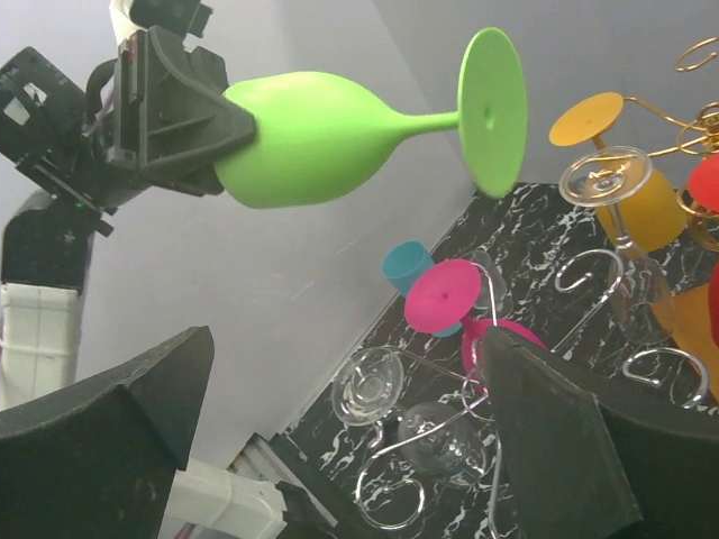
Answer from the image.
Question: Given the spot at [613, 494] and the spot at [264, 28], return the one farther from the camera.
Answer: the spot at [264, 28]

Question: I want to know how far the spot at [474, 124] is from the camera. Use inches.
Answer: 8.2 inches

Question: The spot at [654, 292] — depth? Use inches.
Answer: 19.4 inches

Question: Distance from the spot at [57, 220] to the spot at [474, 124]? Use inches.
Answer: 12.5 inches

Question: Work out how far the spot at [91, 163] is from the camera's viewpoint. Use inches.
Answer: 14.0 inches

